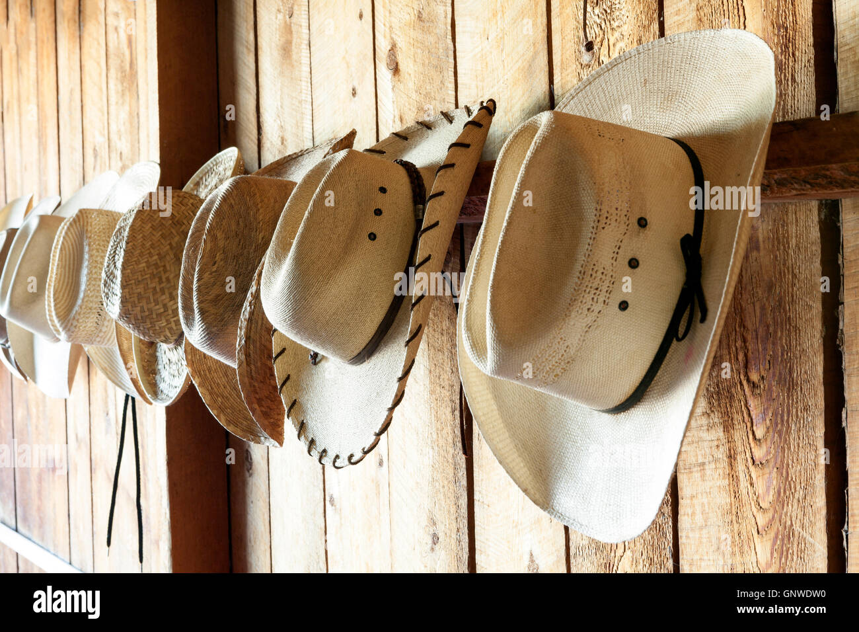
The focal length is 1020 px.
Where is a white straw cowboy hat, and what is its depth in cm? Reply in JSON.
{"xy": [612, 274], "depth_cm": 70.0}
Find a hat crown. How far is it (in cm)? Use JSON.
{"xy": [580, 256], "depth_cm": 70.9}
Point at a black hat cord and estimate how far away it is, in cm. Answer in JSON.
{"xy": [117, 474], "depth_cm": 140.5}
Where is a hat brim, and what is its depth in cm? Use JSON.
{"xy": [646, 435], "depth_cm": 74.0}
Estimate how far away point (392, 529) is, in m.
1.16
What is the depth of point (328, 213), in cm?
83.6
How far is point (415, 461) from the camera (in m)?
1.12
